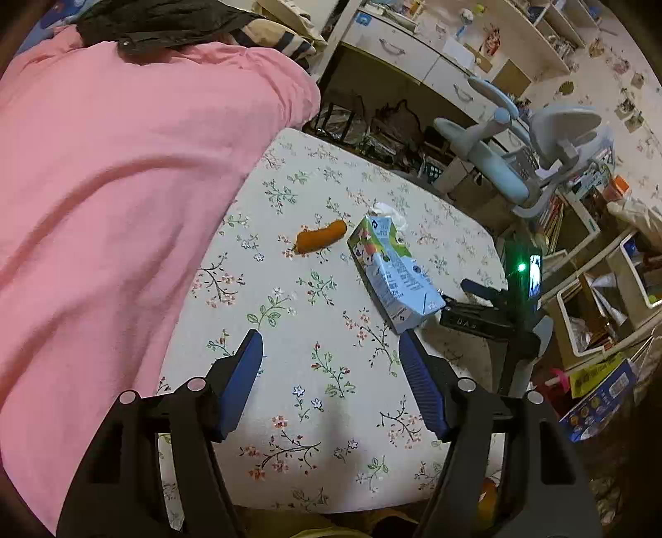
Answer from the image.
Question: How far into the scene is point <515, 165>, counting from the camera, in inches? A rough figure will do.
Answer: Its depth is about 23 inches.

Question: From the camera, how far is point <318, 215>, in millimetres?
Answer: 305 millimetres.

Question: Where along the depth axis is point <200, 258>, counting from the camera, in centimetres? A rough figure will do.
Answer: Roughly 21 centimetres from the viewpoint.

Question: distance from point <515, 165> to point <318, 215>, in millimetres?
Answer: ~703 millimetres

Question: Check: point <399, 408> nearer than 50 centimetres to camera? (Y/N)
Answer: Y

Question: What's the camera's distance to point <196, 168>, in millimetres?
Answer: I'd estimate 223 millimetres.

